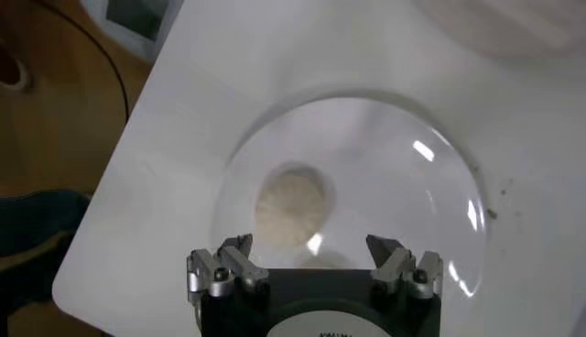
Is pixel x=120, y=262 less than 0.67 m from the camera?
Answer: Yes.
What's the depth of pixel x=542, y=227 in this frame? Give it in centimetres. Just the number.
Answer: 35.8
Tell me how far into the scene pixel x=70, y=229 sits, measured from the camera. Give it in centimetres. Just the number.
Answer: 91.9
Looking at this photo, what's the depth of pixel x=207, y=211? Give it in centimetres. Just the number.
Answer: 36.2
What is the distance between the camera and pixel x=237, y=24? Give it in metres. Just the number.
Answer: 0.357
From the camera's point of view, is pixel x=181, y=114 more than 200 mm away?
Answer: Yes.
